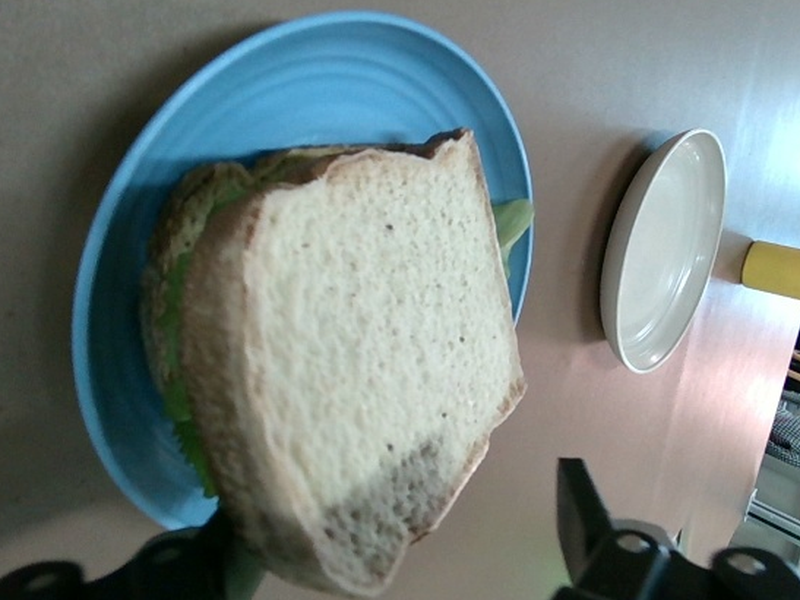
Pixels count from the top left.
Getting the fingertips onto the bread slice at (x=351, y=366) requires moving 1.6 cm to the left, 3.9 cm up and 2.0 cm back.
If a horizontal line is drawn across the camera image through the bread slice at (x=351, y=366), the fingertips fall below it.
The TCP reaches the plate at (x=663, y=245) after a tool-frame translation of 18.4 cm to the right, 5.3 cm up and 32.3 cm forward.
